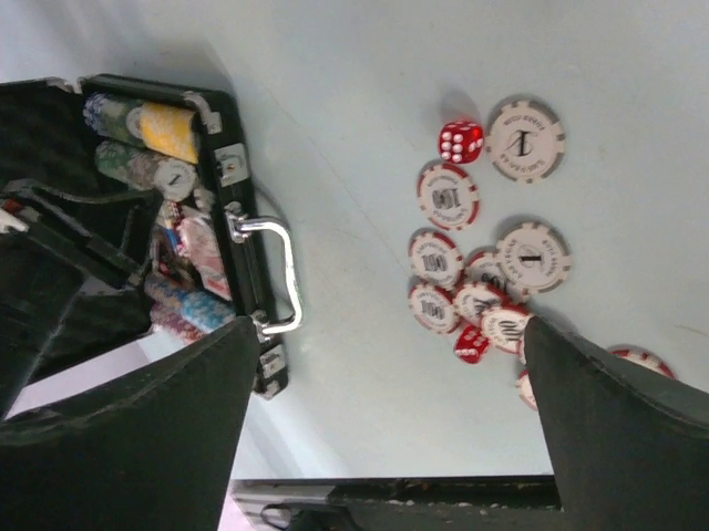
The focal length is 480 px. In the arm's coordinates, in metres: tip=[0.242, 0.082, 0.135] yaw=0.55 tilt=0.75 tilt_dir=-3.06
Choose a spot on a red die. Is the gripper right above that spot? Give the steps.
Red die: at (463, 135)
Spot straight below the gripper: (557, 193)
Gap right in the picture ~ -0.046 m
Gap up in the picture ~ 0.024 m
Picture right, in the arm's axes = (cos(yaw), sin(yaw)) = (cos(0.55), sin(0.55)) = (0.853, 0.523)
Picture up, in the arm's axes = (-sin(yaw), cos(yaw)) = (-0.523, 0.853)
Move = gap right * picture right + gap up * picture up = -0.046 * (0.853, 0.523) + 0.024 * (-0.523, 0.853) = (-0.052, -0.004) m
Target = tip + move = (0.242, 0.082) + (-0.052, -0.004) = (0.190, 0.078) m
Distance to move = sqrt((-0.052)**2 + (-0.004)**2) = 0.052 m
Lined up (within 0.02 m)? 0.052 >= 0.02, so no
